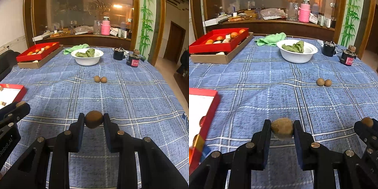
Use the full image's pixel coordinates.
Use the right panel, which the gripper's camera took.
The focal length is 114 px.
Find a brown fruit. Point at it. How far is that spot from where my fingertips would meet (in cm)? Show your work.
Where the fingertips would meet: pixel (279, 124), depth ≈ 13.1 cm
Brown fruit: pixel (282, 128), depth ≈ 11.3 cm
Forward = object depth − fingertip depth = 11.3 − 13.1 = -1.8 cm
Right of the fingertips ≈ 0.3 cm
Down from the fingertips ≈ -0.1 cm
Total distance = √(forward² + right² + down²) = √((-1.8)² + 0.3² + (-0.1)²) = 1.8 cm
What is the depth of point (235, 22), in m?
0.735
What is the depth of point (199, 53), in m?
0.375
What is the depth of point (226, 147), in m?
0.170
